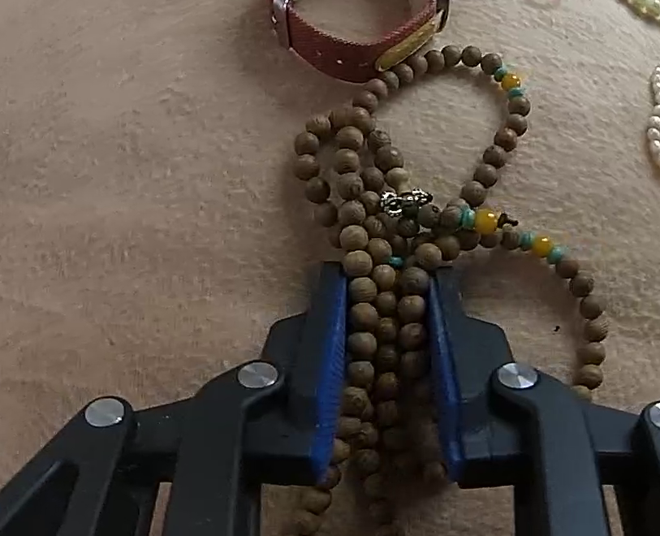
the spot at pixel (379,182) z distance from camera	126 mm.
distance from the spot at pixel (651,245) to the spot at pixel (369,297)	85 mm.
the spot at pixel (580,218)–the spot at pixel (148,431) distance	119 mm.
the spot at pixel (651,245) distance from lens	125 mm.
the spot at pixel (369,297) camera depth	116 mm.
